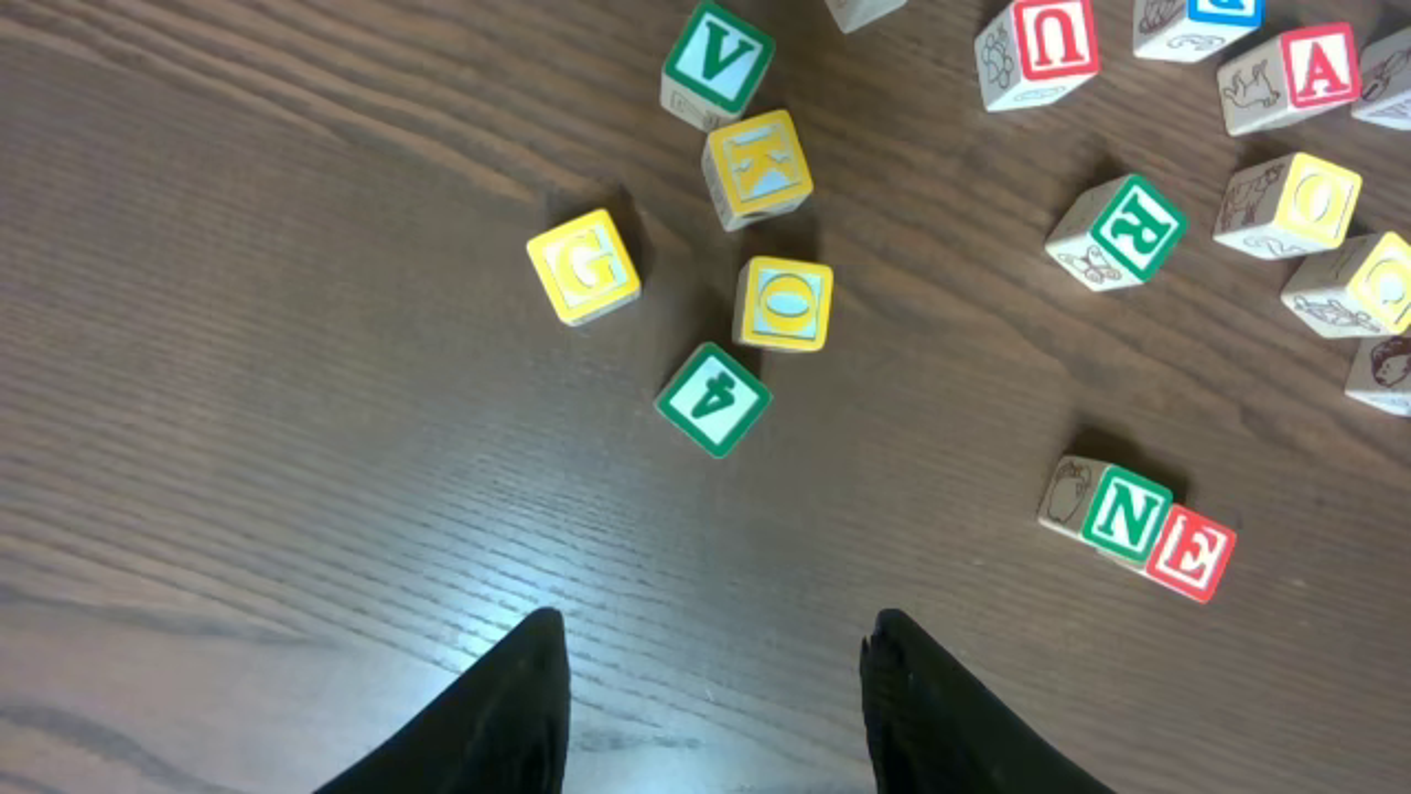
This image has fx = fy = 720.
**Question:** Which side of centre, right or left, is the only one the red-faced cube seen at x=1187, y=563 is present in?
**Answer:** right

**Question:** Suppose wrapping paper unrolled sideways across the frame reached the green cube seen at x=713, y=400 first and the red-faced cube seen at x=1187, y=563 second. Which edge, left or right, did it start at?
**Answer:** left

